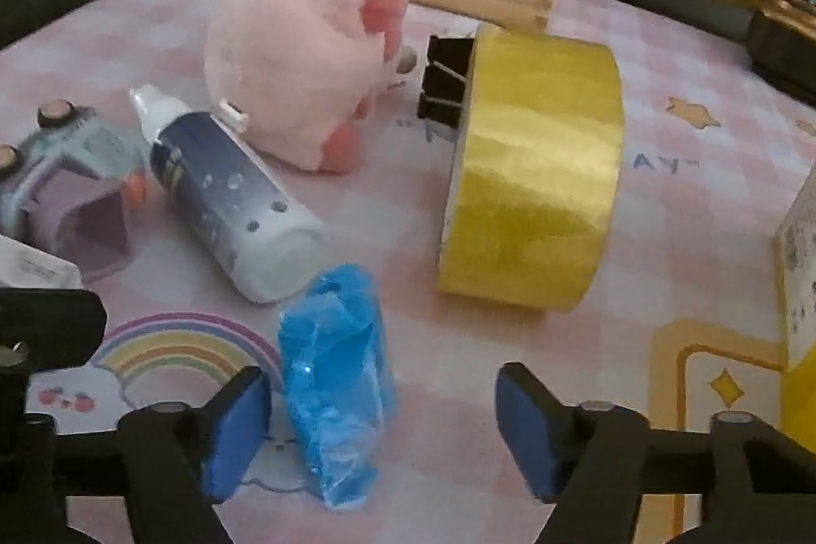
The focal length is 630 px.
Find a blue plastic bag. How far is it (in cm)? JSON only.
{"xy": [334, 361], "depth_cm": 14.4}
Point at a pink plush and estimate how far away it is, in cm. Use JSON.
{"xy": [301, 37], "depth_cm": 21.5}
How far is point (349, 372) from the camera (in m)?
0.15
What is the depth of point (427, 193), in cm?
24.9
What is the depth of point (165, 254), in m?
0.21
